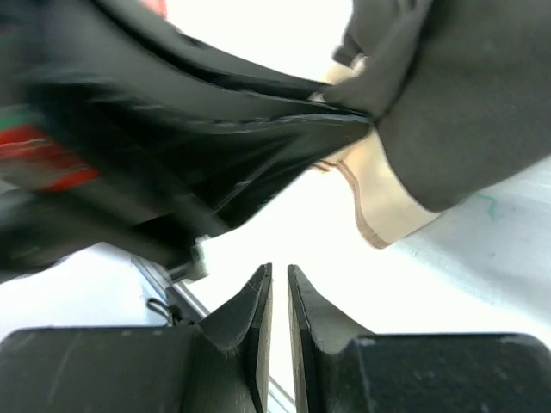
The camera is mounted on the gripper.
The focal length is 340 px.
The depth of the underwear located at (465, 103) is 0.121 m.
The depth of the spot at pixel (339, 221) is 0.200 m.
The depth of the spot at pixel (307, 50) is 0.183 m.
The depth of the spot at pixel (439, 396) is 0.033 m.
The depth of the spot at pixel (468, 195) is 0.135 m.
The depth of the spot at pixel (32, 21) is 0.070 m.
